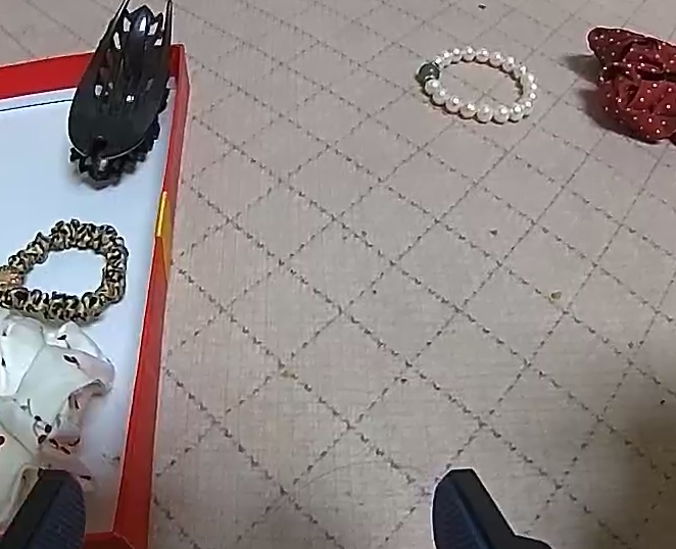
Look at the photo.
Query: Depth of point [411, 525] from the viewer?
Result: 18.8 cm.
Query: Depth of point [322, 11] from the viewer?
Result: 39.1 cm.
Query: Depth of point [275, 450] from the viewer?
Result: 20.3 cm.
Query: Depth of point [205, 433] from the viewer?
Result: 20.7 cm.
Query: Depth of point [650, 100] from the viewer?
Result: 30.6 cm.
Query: Depth of point [424, 465] from the viewer?
Result: 20.1 cm.
Query: How far does point [322, 11] sit from point [424, 465]?
Result: 30.6 cm.
Query: Estimate the camera's range to point [607, 284].
Result: 25.6 cm.
